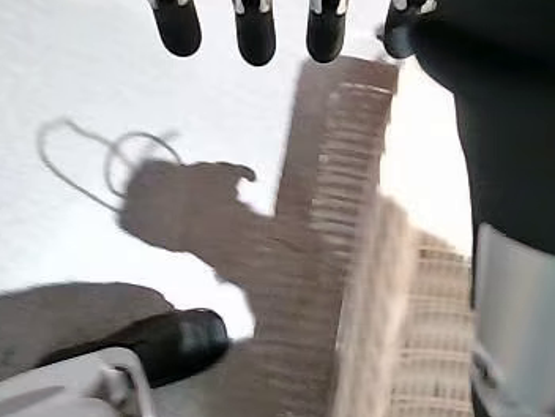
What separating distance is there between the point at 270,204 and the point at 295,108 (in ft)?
0.352

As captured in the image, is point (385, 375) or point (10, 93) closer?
point (385, 375)

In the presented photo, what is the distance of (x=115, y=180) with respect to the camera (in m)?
0.519

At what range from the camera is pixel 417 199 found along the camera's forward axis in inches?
9.74

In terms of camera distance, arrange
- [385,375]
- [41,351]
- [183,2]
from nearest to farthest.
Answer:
[183,2] < [385,375] < [41,351]

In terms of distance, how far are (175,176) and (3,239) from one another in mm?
186

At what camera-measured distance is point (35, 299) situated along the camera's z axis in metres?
0.504

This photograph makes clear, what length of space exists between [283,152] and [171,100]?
133 millimetres

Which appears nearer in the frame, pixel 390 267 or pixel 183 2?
pixel 183 2

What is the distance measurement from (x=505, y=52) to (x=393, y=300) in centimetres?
18.2

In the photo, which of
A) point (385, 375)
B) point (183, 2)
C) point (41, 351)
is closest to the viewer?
point (183, 2)

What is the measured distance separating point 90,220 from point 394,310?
0.383m

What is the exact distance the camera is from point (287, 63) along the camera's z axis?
526 millimetres

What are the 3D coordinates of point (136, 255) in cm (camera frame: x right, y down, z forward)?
(-14.9, 4.9, 51.8)

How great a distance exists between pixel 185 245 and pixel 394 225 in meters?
0.331

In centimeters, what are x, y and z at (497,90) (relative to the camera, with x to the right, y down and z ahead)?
(2.6, -1.4, 5.8)

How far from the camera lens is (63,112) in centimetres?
51.6

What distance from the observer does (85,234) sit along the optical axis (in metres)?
0.515

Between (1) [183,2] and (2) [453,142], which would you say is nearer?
(1) [183,2]

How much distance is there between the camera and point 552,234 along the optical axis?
0.216 feet

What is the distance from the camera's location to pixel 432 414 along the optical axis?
0.246 meters

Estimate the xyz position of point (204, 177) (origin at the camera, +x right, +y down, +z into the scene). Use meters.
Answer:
(-0.079, -0.033, 0.524)

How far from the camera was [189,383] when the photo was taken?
1.705ft
